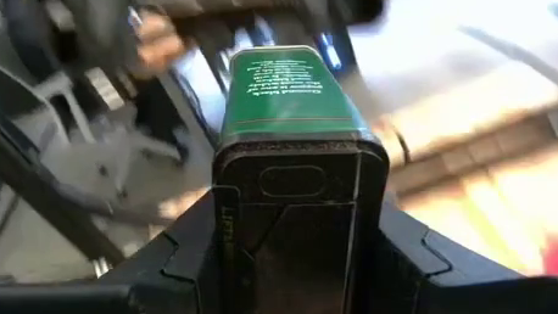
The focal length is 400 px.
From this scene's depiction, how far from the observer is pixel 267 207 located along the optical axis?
0.075m

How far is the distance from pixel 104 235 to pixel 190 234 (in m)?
0.557

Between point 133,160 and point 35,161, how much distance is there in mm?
2034

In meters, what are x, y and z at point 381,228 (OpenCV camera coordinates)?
(0.020, 0.014, 0.078)

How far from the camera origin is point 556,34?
2.110 metres

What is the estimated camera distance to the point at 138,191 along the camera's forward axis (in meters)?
2.173

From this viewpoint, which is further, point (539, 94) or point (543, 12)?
point (543, 12)

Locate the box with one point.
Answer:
(290,101)

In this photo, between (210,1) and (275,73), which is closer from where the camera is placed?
(275,73)

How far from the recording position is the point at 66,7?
18.9cm

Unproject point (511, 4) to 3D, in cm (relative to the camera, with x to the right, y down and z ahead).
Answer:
(141.4, -93.6, 245.5)

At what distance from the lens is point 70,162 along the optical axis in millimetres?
2679

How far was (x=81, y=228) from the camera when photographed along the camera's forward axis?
543 mm

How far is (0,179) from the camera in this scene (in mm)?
463

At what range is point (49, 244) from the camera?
2.299 meters

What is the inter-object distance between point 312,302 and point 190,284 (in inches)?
1.41

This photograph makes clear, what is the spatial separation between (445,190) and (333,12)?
0.488m

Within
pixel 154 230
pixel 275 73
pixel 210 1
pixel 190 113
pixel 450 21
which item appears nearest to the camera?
pixel 275 73
